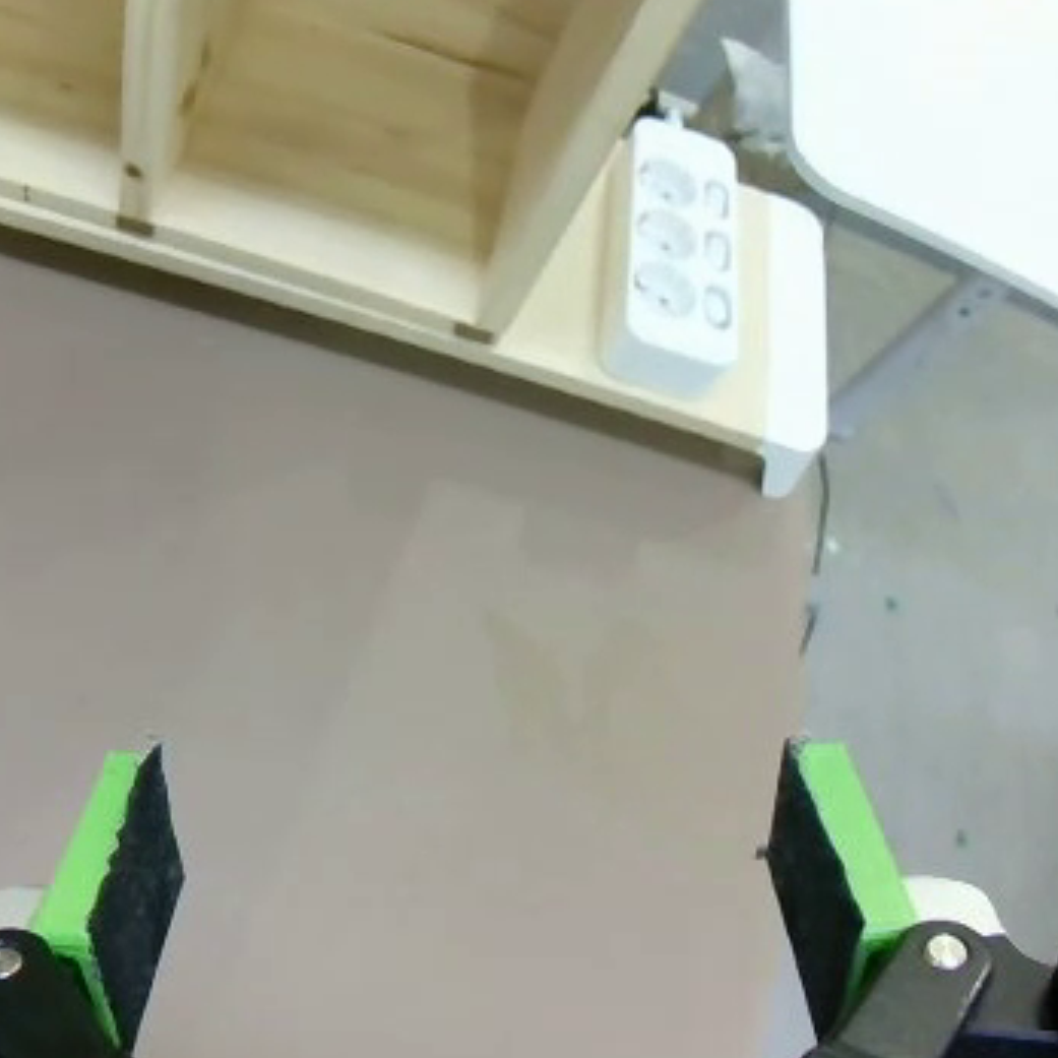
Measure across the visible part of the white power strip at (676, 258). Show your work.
Real span ≈ 7.6 cm
Endpoints: (608, 254), (736, 262)
Span in pixels = √((736 − 608)² + (262 − 254)²) = 128 px
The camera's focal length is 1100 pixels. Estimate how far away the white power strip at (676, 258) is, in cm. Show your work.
Distance from the camera = focal length × real span / span in pixels = 1100 × 7.6 / 128 = 65.3 cm
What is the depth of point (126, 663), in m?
0.523
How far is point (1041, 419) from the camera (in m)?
2.116
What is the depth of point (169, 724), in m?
0.517
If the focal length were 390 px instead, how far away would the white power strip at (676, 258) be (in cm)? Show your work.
Distance from the camera = focal length × real span / span in pixels = 390 × 7.6 / 128 = 23.2 cm
